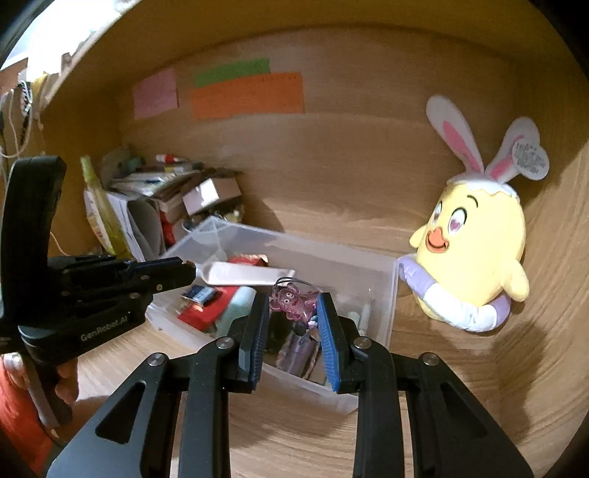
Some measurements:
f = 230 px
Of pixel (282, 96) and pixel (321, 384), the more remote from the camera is pixel (282, 96).
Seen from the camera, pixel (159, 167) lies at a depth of 36.1 cm.
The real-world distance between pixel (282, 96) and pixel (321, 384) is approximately 35.9 cm.
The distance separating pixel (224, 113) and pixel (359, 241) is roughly 31.1 cm.
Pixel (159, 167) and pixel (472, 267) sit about 49.5 cm from each other.
